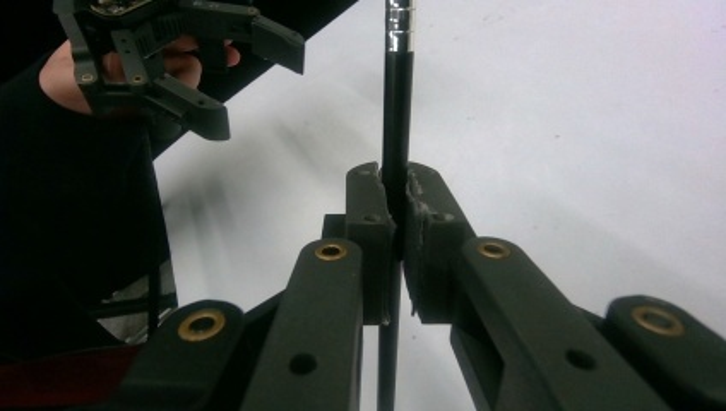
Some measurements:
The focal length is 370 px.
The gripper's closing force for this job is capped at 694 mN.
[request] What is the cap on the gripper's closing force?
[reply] 694 mN
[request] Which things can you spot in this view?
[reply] There are two dark grippers, a thin black rod with a silvery section, a hand, dark clothing and a white surface.
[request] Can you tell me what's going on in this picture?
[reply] A dark gripper is holding a thin black rod over a white surface, while a person's hand with another gripper device is at the upper left.
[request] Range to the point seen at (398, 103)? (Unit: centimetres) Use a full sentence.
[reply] From where the picture was taken, the point seen at (398, 103) is about 9.2 cm away.
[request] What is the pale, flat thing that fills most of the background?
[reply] A white surface
